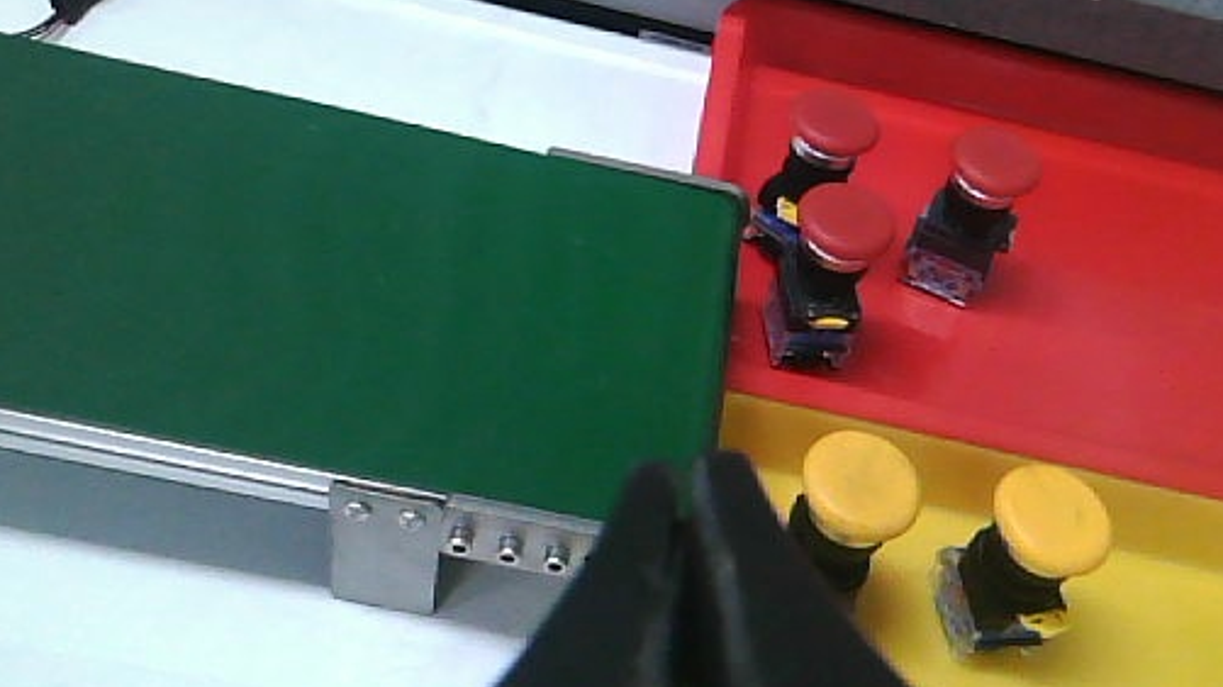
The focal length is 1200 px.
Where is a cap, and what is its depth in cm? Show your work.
Position in the image: (856, 473)
Edge pixels: (805, 488), (919, 488)
Size in pixels = 919 − 805 = 114 px
Real size ≈ 3.6 cm
Distance from the camera = focal length × real size / size in pixels = 1200 × 3.6 / 114 = 37.9 cm
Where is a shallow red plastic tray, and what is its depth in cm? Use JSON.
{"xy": [1187, 327], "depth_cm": 55.3}
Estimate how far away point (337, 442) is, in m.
0.353
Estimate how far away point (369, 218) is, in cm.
41.4
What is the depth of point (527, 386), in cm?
38.0
